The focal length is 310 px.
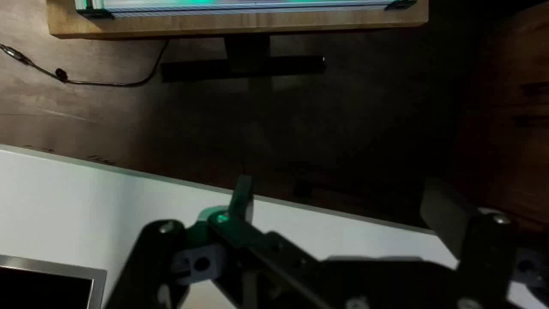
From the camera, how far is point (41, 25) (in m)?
1.238

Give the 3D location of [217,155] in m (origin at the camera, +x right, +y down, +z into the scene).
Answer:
(-0.254, -0.001, 1.365)

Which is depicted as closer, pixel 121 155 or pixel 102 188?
pixel 102 188

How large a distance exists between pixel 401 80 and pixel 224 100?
800 millimetres

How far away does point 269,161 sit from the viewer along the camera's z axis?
1.397m

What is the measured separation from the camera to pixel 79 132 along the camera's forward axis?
1.287 metres

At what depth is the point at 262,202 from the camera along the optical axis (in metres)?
0.526

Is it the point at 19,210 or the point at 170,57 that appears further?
the point at 170,57

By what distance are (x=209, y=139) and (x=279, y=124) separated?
1.024 feet

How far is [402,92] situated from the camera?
1.430 meters

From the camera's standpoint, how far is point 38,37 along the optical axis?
124.1 cm

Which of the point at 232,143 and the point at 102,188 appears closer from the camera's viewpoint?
the point at 102,188

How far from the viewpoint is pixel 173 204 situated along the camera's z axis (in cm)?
50.7

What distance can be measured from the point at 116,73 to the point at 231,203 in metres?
1.359

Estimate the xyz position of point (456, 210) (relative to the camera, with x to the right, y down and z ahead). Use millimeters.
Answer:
(74, 22, 129)

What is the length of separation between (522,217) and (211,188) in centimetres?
113.2

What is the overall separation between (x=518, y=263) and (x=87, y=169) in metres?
0.530

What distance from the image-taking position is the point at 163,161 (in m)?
1.339

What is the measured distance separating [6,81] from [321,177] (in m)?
1.347

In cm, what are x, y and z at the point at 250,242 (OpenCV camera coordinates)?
(-0.8, 2.6, 9.5)

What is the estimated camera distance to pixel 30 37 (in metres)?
1.237
